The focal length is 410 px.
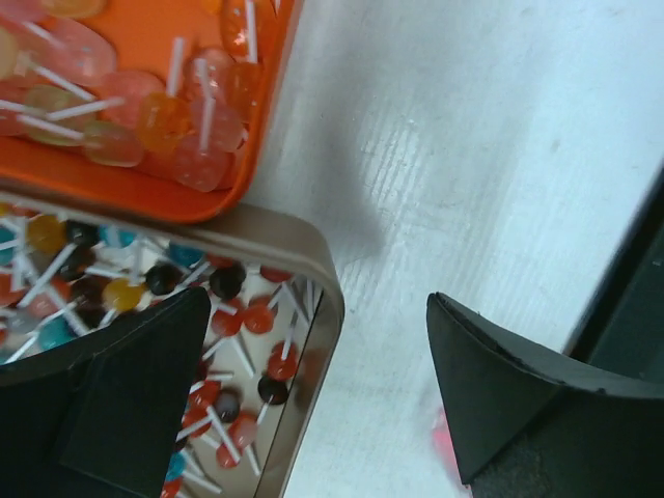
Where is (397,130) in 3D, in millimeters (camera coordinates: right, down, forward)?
(30, -54, 180)

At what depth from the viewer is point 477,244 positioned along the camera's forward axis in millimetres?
203

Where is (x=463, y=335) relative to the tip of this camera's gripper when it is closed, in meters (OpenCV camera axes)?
(0.041, 0.005, -0.039)

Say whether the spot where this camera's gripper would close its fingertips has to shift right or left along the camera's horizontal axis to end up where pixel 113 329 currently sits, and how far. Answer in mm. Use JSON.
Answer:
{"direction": "left", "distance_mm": 49}

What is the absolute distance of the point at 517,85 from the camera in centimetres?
17.9

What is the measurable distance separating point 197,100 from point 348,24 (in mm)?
68

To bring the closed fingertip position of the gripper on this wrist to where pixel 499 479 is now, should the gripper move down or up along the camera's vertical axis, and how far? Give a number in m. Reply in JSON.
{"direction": "down", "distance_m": 0.031}

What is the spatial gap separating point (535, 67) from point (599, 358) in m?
0.17

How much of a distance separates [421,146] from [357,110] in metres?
0.03

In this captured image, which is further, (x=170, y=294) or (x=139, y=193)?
(x=170, y=294)

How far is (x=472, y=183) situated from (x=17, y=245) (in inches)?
7.96

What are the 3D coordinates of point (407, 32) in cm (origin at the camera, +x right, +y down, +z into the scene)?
(3.2, -9.1, 16.7)

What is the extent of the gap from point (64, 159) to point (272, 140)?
0.260 feet

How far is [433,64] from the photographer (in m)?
0.17

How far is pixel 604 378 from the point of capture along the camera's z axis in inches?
2.93

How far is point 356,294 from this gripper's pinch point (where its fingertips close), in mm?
58

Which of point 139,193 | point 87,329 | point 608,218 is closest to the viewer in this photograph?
point 139,193

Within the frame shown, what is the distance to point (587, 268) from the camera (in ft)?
0.70

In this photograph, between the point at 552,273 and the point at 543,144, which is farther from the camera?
the point at 552,273

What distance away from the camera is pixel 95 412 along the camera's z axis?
0.264 feet

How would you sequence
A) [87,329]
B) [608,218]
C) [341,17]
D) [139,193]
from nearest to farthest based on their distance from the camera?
[139,193], [341,17], [87,329], [608,218]

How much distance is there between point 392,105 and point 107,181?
0.12 m

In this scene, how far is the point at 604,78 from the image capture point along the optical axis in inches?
7.17

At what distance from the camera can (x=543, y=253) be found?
8.21 inches

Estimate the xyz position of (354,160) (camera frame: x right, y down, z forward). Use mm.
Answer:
(11, -42, 182)

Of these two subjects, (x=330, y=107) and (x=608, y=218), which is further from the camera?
(x=608, y=218)

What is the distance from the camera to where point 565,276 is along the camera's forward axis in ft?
0.70
